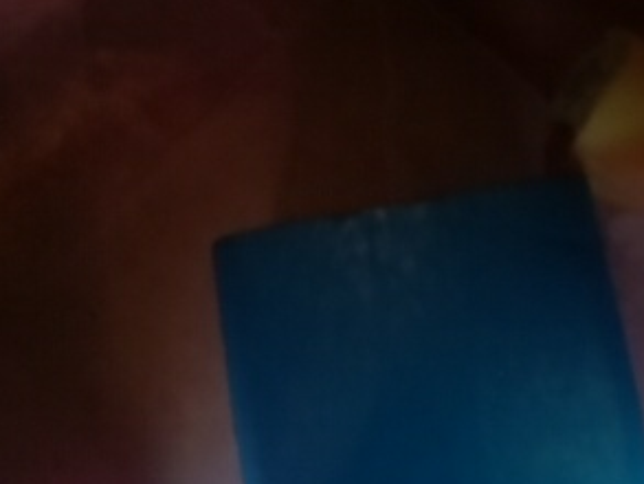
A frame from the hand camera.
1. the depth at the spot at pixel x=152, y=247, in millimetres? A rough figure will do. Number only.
75
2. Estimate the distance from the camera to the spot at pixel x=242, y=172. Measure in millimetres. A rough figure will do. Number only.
77
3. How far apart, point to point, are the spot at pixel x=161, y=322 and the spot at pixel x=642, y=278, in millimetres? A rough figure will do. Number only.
49
